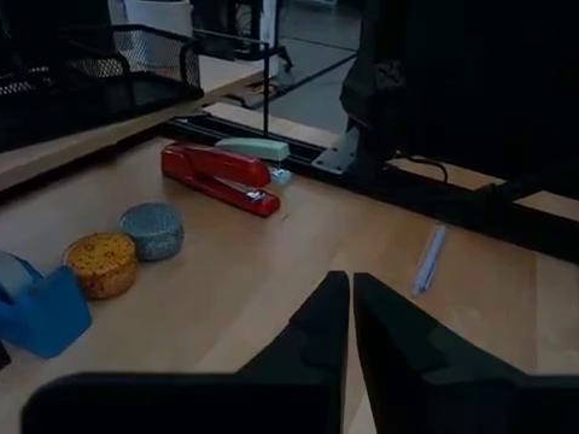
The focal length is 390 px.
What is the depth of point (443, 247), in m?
0.48
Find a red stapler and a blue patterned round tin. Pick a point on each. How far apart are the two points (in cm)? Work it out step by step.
Red stapler: pixel (228, 175), depth ~ 50.7 cm
Blue patterned round tin: pixel (150, 222), depth ~ 40.5 cm
Gap across the image ~ 8.5 cm
Depth gap = 50.7 - 40.5 = 10.2 cm
Total distance = sqrt(gap across the image**2 + depth gap**2) = sqrt(8.5**2 + 10.2**2) = 13.3 cm
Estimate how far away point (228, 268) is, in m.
0.42
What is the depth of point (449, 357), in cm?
6.1
